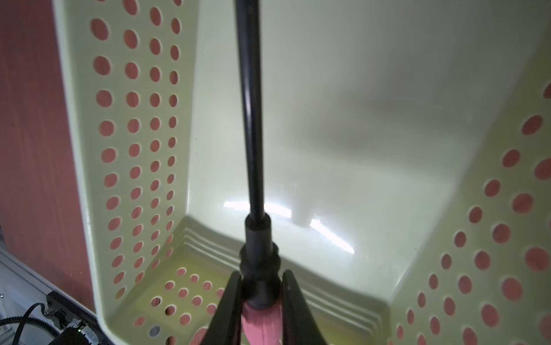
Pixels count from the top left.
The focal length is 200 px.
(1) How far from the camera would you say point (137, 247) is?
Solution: about 15.5 centimetres
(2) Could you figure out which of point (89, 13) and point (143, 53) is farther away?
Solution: point (143, 53)
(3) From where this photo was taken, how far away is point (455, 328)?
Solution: about 12.1 centimetres
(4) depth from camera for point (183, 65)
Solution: about 13.9 centimetres
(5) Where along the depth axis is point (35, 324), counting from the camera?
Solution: about 34.3 centimetres
